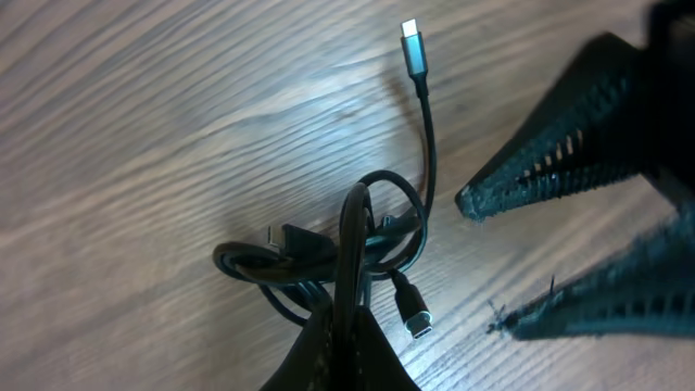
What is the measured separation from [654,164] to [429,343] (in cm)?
16.0

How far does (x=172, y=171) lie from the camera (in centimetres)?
21.5

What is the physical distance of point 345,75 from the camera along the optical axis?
0.225 metres

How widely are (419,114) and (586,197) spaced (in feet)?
0.431

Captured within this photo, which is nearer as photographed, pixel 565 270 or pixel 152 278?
pixel 152 278

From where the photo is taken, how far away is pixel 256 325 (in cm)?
22.2

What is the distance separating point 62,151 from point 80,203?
33 mm

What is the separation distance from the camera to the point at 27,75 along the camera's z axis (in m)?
0.207

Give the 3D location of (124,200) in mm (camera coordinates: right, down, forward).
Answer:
(-136, 3, 213)

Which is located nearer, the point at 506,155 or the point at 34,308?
the point at 506,155

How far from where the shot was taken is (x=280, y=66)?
8.71 inches

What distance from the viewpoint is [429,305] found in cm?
23.3

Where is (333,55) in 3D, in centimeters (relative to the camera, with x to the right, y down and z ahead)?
(-0.9, -8.9, 22.4)

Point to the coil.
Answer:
(326,256)

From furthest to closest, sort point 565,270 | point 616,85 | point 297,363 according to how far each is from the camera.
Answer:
point 565,270, point 616,85, point 297,363

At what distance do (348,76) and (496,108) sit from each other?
10.2 centimetres

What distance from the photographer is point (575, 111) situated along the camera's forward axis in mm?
125

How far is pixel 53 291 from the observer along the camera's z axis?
210 millimetres
